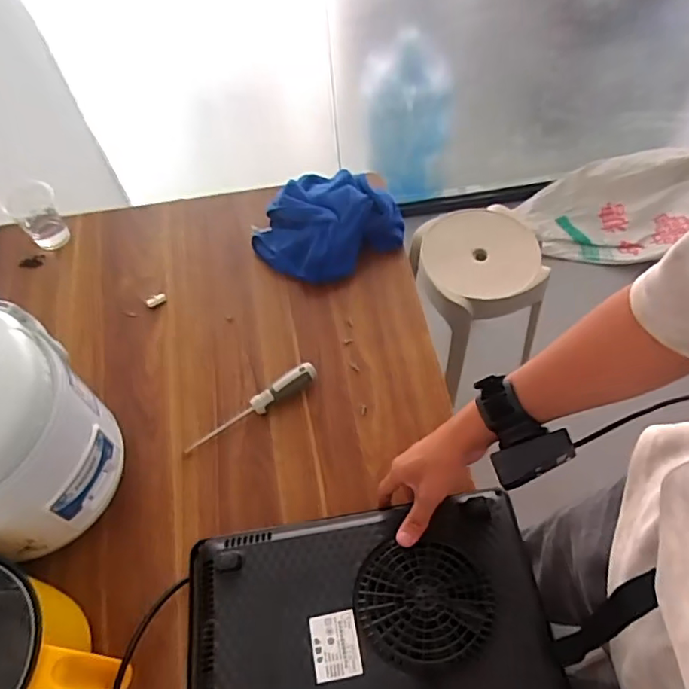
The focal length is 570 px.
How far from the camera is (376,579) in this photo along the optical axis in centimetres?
51.7

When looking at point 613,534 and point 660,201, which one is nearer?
point 613,534

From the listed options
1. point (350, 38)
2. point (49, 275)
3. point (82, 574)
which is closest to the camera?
point (82, 574)

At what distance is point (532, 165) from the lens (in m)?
1.914

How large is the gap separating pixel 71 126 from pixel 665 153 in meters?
1.665

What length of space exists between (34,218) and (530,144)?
4.913 feet

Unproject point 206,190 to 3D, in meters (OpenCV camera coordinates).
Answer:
(-0.418, -0.469, 1.854)

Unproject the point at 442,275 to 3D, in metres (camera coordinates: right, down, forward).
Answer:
(0.209, -0.137, 1.182)

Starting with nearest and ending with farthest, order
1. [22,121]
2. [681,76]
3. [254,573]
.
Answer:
[254,573], [22,121], [681,76]

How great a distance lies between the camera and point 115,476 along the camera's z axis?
2.039 feet

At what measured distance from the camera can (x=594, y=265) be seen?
1.745 m

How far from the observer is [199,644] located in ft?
1.666

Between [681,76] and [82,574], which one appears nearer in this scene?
[82,574]

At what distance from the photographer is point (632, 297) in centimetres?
41.2

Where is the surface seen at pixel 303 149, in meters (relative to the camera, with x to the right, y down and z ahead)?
(-0.119, -0.604, 1.870)

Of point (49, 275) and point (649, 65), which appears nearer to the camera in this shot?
point (49, 275)

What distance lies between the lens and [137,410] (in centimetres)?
72.0

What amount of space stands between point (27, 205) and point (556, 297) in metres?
1.372

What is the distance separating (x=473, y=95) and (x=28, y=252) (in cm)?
128.8

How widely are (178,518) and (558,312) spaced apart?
135.4cm

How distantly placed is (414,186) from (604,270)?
0.667 m

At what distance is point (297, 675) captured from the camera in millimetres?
471

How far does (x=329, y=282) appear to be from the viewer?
2.711 ft
